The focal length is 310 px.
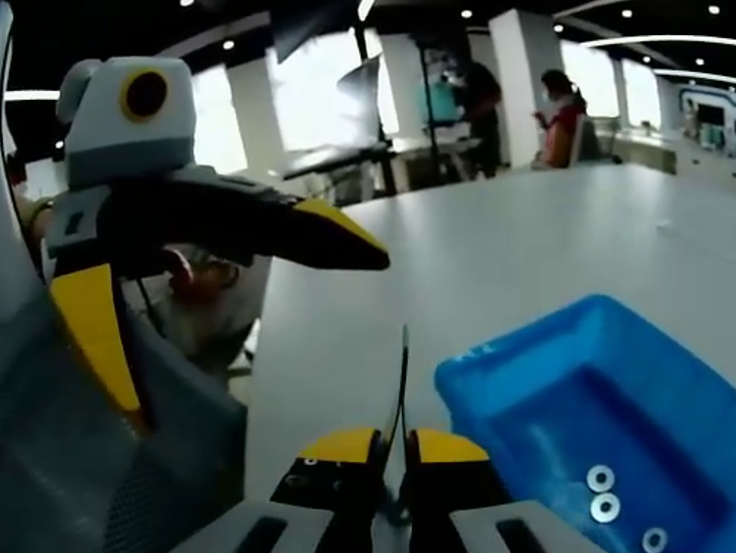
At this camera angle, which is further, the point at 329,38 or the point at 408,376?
the point at 329,38

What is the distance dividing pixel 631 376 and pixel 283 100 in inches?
169.88

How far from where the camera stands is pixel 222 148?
12.070 feet

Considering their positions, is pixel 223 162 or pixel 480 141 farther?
pixel 223 162

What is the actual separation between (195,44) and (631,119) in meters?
6.685

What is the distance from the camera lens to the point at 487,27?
10.124 feet

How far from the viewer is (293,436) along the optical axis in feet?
0.576

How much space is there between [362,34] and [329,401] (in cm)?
94.0

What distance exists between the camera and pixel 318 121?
144.18 inches

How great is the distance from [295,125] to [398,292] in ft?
13.219

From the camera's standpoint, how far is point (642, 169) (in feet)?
2.200

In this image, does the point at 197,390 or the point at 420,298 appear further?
the point at 420,298

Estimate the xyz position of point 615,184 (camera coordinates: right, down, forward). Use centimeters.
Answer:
(59.0, -22.6, 55.0)

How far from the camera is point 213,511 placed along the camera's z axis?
0.132 meters

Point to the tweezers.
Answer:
(402,376)

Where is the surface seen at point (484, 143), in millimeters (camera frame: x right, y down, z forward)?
(854, -1001, 2049)

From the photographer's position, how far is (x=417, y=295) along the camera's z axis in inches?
11.79

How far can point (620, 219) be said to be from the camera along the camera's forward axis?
367 millimetres
